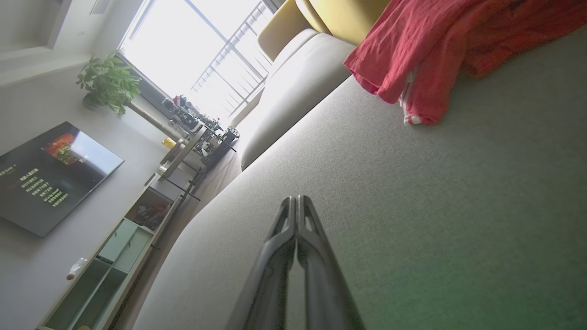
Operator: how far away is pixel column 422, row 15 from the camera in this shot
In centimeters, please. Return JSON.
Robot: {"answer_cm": 20.8}
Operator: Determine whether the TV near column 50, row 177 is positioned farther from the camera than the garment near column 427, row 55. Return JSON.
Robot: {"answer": true}
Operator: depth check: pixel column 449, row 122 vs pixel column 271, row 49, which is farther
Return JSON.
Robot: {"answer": "pixel column 271, row 49"}
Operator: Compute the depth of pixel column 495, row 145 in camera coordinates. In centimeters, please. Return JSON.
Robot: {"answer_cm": 16.0}
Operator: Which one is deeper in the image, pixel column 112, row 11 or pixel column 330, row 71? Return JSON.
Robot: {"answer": "pixel column 112, row 11"}
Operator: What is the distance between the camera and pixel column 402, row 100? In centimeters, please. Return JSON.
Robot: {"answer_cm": 23.6}
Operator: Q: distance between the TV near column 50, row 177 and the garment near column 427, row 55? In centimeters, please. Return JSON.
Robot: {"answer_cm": 333.3}
